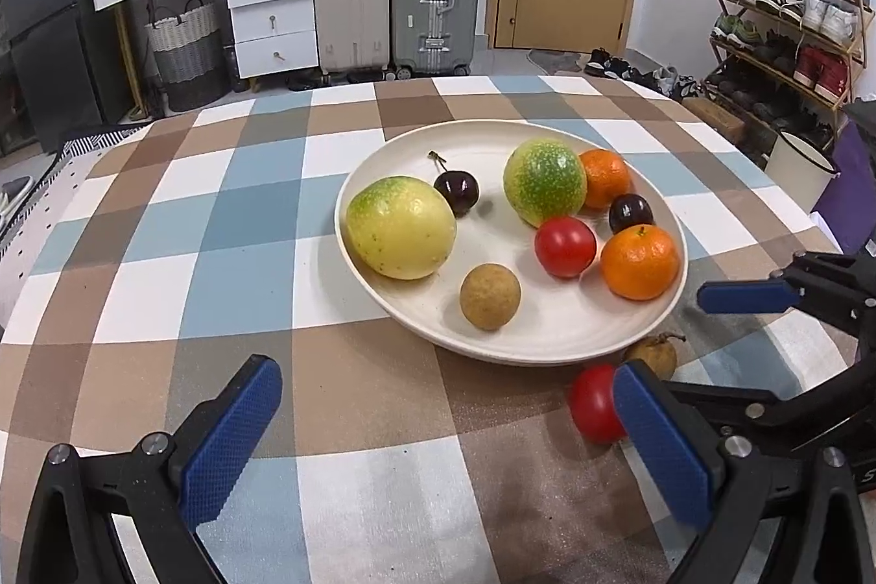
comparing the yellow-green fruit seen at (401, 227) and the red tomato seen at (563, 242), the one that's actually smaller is the red tomato.
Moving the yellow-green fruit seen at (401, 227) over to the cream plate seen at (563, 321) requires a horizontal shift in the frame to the right.
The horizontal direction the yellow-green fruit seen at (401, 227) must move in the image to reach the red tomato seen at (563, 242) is right.
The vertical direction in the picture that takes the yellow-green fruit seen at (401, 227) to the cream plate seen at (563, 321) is down.
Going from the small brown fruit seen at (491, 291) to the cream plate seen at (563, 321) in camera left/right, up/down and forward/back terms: 0.038 m to the right, 0.018 m down and 0.019 m forward.
